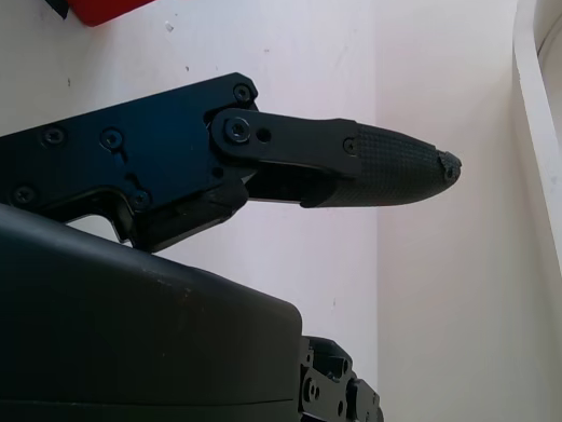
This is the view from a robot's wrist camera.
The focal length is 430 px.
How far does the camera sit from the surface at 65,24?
16.7 cm.
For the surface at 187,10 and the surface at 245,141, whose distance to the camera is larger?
The surface at 187,10.
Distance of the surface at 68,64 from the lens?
16.6 cm.
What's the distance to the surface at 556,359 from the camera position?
54.5 cm.
